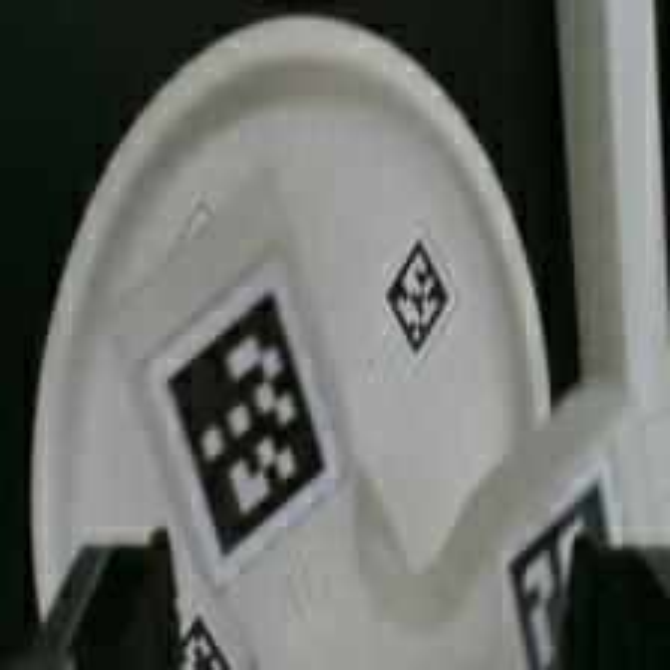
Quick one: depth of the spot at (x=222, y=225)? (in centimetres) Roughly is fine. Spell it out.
eighteen centimetres
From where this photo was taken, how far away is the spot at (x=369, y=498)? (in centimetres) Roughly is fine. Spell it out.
twenty centimetres
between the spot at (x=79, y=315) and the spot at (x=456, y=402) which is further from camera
the spot at (x=456, y=402)
